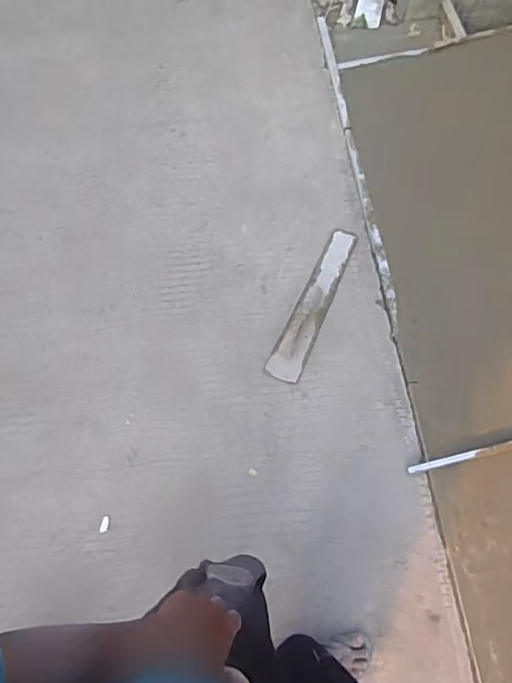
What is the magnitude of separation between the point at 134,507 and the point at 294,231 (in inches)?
37.00

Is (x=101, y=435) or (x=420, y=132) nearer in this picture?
(x=101, y=435)

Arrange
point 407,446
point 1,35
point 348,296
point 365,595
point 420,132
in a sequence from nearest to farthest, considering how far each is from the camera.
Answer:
1. point 365,595
2. point 407,446
3. point 348,296
4. point 420,132
5. point 1,35

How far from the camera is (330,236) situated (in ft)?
5.280

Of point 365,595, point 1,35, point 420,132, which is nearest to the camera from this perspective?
point 365,595

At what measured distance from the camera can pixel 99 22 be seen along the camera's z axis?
210.0cm

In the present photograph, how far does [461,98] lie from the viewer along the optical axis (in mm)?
1797

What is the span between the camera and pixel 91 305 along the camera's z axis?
157.2 centimetres

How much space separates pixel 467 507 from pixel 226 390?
687 millimetres

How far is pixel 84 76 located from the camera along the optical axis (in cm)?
200.3

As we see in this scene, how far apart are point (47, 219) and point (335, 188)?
95.2 cm

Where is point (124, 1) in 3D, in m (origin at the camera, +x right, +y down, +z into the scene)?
(-0.539, -1.394, 2.165)

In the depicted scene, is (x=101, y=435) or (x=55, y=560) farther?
(x=101, y=435)

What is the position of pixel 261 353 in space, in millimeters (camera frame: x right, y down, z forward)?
(16, 35, 1478)

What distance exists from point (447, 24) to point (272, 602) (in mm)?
2132

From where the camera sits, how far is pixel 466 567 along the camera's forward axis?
119.6cm

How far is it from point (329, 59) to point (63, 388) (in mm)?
1534

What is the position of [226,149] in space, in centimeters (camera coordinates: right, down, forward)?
(-10.3, -66.8, 181.4)

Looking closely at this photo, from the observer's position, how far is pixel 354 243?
62.87 inches

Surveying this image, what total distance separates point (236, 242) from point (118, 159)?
55.2 cm

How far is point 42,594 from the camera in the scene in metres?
1.244

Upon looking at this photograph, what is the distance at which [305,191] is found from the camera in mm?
1693

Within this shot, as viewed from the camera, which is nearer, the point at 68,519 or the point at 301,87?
the point at 68,519
